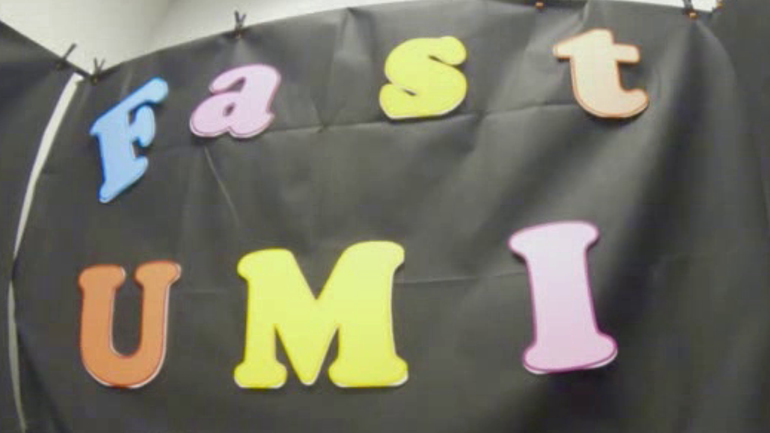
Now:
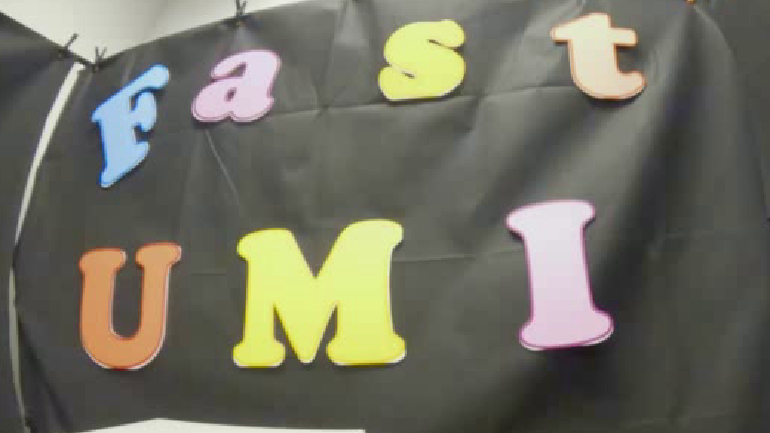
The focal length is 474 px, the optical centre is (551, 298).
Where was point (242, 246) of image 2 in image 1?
[242, 266]
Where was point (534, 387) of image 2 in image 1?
[538, 410]
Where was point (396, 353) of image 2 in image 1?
[399, 376]
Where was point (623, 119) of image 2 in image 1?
[626, 138]
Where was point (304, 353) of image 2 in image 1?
[306, 375]
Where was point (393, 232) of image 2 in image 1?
[395, 253]
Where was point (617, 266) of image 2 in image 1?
[621, 287]
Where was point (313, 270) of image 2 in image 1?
[315, 291]
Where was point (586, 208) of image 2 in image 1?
[589, 229]
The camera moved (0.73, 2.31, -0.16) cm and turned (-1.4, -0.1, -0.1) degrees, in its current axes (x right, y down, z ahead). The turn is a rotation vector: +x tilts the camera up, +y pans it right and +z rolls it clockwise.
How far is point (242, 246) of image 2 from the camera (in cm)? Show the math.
In image 1: (242, 266)
Lens distortion: too large to triangulate
Depth by eye ≈ 78.9 cm
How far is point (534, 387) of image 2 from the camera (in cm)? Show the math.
In image 1: (538, 410)
Lens distortion: too large to triangulate
Depth by eye ≈ 77.7 cm
